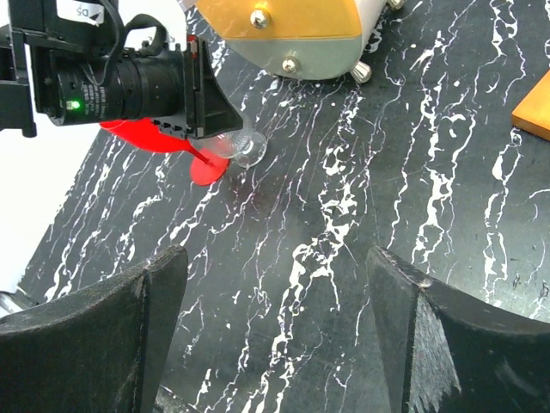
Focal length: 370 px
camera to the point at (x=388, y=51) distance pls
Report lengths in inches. Approximately 19.4 in.
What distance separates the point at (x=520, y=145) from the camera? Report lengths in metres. Approximately 0.357 m.
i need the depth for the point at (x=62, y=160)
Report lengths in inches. Approximately 31.0 in.
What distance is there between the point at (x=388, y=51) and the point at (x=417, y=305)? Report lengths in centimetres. Approximately 48.0 cm.
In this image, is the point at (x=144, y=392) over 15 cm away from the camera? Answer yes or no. No.
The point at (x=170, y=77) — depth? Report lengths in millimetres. Approximately 356 mm.
